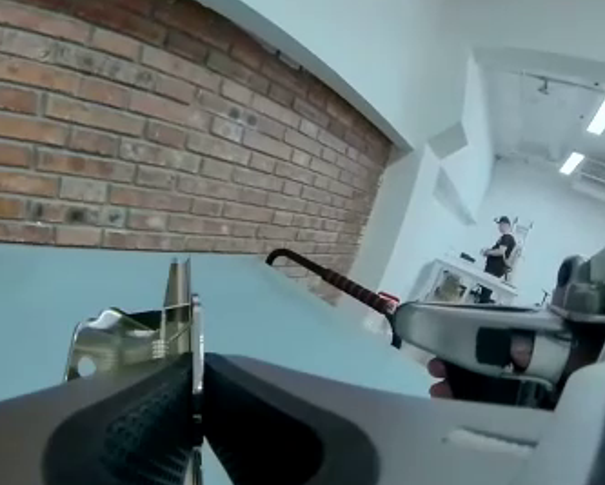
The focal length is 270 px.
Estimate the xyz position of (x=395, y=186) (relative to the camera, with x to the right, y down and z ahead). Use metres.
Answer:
(0.524, -0.303, 1.580)

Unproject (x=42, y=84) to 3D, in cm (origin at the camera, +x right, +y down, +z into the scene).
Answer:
(-47.8, -31.6, 31.5)

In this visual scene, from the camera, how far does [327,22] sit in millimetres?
687

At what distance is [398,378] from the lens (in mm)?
561

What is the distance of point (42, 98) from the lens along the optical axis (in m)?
0.325

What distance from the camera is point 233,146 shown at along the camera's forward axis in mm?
747

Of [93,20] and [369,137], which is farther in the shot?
[369,137]

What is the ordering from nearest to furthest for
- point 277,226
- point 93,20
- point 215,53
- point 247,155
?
point 93,20
point 215,53
point 247,155
point 277,226

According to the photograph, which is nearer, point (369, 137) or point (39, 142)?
point (39, 142)

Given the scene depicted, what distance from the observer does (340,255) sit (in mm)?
1542

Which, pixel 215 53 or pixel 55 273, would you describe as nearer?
pixel 55 273

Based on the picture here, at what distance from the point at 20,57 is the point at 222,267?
0.717m

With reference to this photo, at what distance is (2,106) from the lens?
266 mm

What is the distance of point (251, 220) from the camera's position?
3.017 ft

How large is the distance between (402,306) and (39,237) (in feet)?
2.190

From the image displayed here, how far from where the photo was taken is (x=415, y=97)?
1288mm

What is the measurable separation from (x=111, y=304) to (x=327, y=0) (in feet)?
3.125

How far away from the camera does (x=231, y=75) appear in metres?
0.655

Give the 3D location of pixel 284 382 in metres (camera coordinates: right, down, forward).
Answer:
(-0.004, 0.045, 0.087)

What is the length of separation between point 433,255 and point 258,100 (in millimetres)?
2840

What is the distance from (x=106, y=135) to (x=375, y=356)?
77.1cm

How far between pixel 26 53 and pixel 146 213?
1.526 feet

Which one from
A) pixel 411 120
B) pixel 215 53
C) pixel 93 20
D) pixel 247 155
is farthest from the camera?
pixel 411 120
